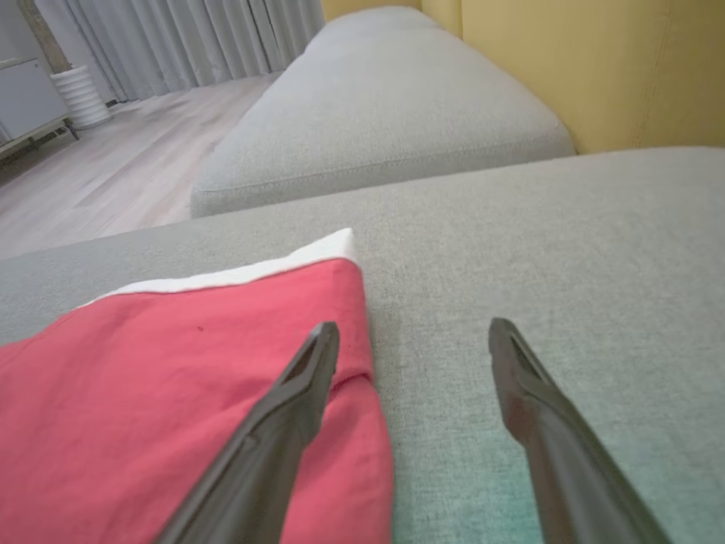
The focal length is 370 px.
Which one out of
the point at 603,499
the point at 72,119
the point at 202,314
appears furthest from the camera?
the point at 72,119

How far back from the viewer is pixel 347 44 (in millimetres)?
1170

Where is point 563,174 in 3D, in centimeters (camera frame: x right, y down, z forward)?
(17.3, -8.5, 31.1)

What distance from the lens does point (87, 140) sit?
2.540 meters

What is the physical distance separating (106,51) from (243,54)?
105.6 cm

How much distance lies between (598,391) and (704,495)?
0.050m

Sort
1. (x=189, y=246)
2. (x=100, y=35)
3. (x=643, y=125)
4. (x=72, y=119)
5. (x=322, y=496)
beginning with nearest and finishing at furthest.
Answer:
(x=322, y=496) < (x=189, y=246) < (x=643, y=125) < (x=72, y=119) < (x=100, y=35)

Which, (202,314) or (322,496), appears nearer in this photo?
(322,496)

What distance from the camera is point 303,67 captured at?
3.308 feet

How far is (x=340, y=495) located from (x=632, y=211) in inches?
10.24

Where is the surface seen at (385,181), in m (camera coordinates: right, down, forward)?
(0.031, -0.118, 0.500)

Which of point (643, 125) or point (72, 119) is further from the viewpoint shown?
point (72, 119)

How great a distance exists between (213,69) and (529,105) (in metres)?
3.372

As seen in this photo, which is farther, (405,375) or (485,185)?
(485,185)

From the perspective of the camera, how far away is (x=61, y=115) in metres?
2.457

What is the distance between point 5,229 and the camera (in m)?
1.580

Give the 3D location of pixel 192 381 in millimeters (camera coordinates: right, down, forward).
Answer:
(-63, 41, 144)

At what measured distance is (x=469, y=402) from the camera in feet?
0.504

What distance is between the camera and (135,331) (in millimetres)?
170

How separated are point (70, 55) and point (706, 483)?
3.799 m

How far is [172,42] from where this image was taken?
316.6 cm

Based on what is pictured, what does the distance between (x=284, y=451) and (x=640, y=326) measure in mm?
176

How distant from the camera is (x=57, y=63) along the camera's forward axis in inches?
104.72
